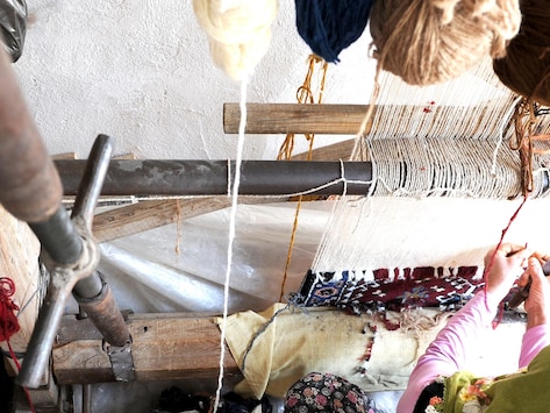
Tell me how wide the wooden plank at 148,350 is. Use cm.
13

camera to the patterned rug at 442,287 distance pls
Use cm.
223

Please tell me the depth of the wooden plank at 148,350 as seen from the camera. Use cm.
212

